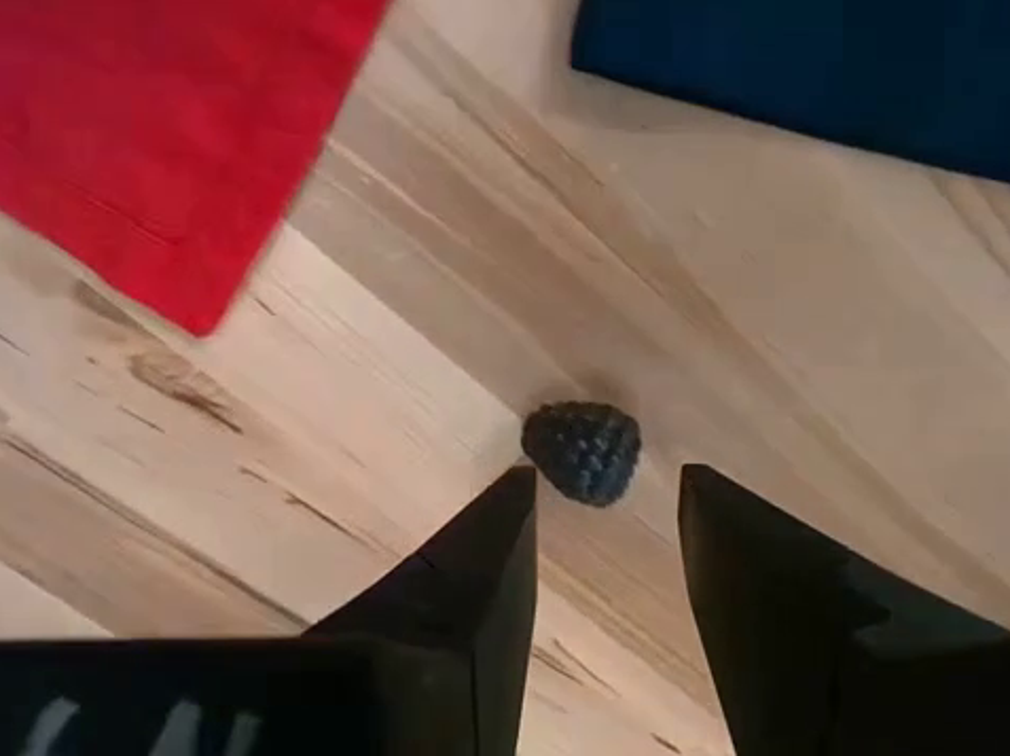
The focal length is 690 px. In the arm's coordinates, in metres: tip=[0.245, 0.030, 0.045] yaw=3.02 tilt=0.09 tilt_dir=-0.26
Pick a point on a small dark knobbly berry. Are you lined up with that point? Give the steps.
Small dark knobbly berry: pixel (583, 452)
Spot straight below the gripper: (618, 376)
Error right in the image ~ -0.007 m
Error up in the image ~ -0.011 m
Image right, in the arm's axes = (cos(yaw), sin(yaw)) = (cos(3.02), sin(3.02)) = (-0.993, 0.121)
Image up, in the arm's axes = (-sin(yaw), cos(yaw)) = (-0.121, -0.993)
Move = error right * image right + error up * image up = -0.007 * (-0.993, 0.121) + (-0.011) * (-0.121, -0.993) = (0.008, 0.010) m
Goal = tip + move = (0.245, 0.030) + (0.008, 0.010) = (0.253, 0.040) m
Length of the move = sqrt(0.008**2 + 0.010**2) = 0.013 m
Lined up (within 0.02 m)? 0.013 < 0.02, so yes
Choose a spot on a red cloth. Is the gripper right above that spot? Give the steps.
Red cloth: pixel (117, 121)
Spot straight below the gripper: (618, 376)
Error right in the image ~ -0.108 m
Error up in the image ~ 0.056 m
Image right, in the arm's axes = (cos(yaw), sin(yaw)) = (cos(3.02), sin(3.02)) = (-0.993, 0.121)
Image up, in the arm's axes = (-sin(yaw), cos(yaw)) = (-0.121, -0.993)
Move = error right * image right + error up * image up = -0.108 * (-0.993, 0.121) + 0.056 * (-0.121, -0.993) = (0.100, -0.069) m
Goal = tip + move = (0.245, 0.030) + (0.100, -0.069) = (0.345, -0.039) m
Length of the move = sqrt(0.100**2 + (-0.069)**2) = 0.121 m
Lined up (within 0.02 m)? 0.121 >= 0.02, so no
